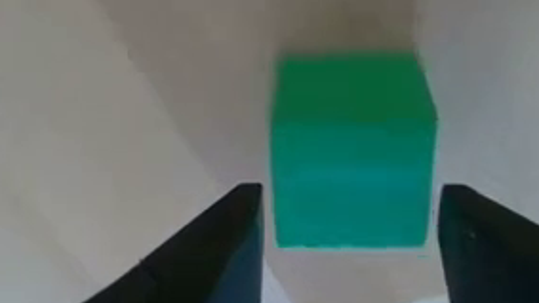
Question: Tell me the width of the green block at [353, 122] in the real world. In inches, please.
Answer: Approximately 1.1in

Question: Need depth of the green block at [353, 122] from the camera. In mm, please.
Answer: Approximately 110mm

